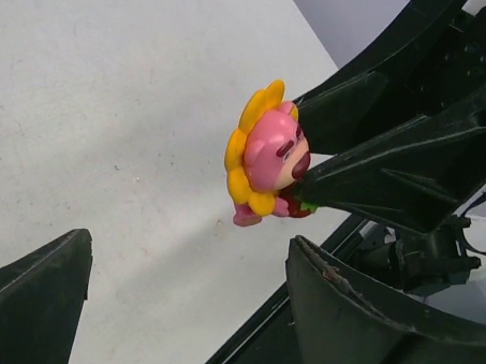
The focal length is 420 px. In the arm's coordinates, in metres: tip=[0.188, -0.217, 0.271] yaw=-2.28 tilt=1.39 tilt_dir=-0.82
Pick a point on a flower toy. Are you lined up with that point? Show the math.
Flower toy: at (266, 154)
Where the gripper would land if lowered vertically: (32, 332)
Gap right in the picture ≈ 0.028 m
Gap up in the picture ≈ 0.038 m
Picture right, in the arm's axes = (cos(yaw), sin(yaw)) = (cos(-2.28), sin(-2.28)) = (-0.651, -0.759)
Picture up, in the arm's axes = (-sin(yaw), cos(yaw)) = (0.759, -0.651)
Move = gap right · picture right + gap up · picture up = 0.028 · (-0.651, -0.759) + 0.038 · (0.759, -0.651) = (0.011, -0.046) m
New position = tip + move = (0.188, -0.217) + (0.011, -0.046) = (0.199, -0.263) m
Distance to move = √(0.011² + (-0.046)²) = 0.047 m
Lined up (within 0.02 m)? 0.047 ≥ 0.02, so no
